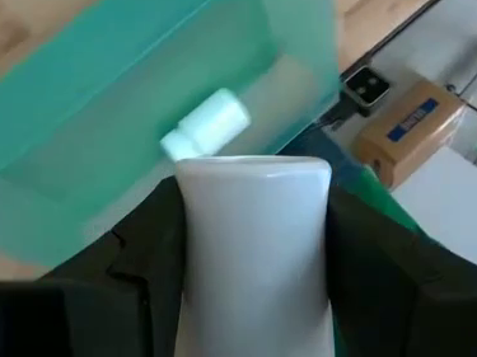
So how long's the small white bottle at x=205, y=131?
Around 74 mm, longest side.
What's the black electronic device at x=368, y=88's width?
48 mm
